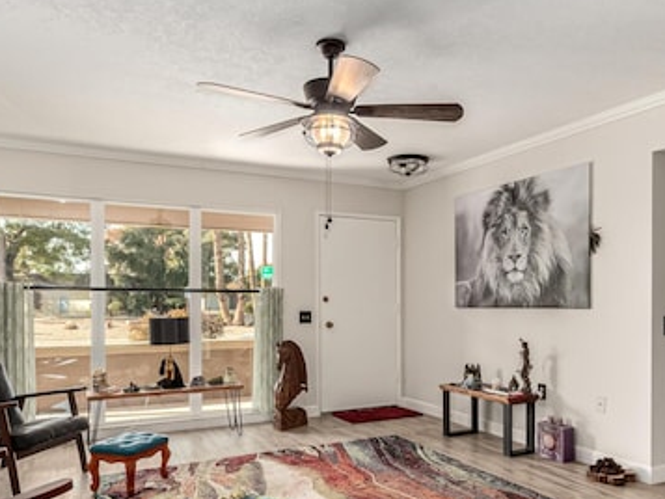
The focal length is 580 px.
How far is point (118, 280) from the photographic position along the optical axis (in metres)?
5.42

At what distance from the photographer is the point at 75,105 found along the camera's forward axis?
4212 millimetres

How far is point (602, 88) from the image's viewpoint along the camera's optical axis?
3.69 meters

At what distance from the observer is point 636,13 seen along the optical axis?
9.04 feet

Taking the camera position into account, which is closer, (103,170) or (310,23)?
(310,23)

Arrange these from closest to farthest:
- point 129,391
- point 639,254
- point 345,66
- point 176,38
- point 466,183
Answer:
point 345,66 < point 176,38 < point 639,254 < point 129,391 < point 466,183

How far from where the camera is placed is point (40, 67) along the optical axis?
11.7 ft

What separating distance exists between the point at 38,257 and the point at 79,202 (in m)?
0.60

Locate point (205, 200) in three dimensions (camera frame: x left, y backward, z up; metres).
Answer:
(1.22, -5.82, 0.46)

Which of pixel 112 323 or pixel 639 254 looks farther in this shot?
pixel 112 323

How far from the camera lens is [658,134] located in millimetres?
3806

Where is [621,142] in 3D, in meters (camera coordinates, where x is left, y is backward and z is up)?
(-2.03, -4.07, 0.74)

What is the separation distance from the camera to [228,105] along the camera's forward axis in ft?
13.4

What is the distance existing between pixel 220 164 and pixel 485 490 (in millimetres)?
3849

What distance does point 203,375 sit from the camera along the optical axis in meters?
5.66

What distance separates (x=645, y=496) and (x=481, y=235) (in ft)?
8.55

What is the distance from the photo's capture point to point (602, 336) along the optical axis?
4.12m

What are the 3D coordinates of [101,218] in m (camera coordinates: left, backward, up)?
(2.07, -5.42, 0.26)

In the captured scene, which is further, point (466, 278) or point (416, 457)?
point (466, 278)

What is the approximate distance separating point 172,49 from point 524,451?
3.78 metres

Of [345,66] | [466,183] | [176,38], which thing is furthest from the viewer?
[466,183]

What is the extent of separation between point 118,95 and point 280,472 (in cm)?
277

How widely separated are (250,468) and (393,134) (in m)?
2.80
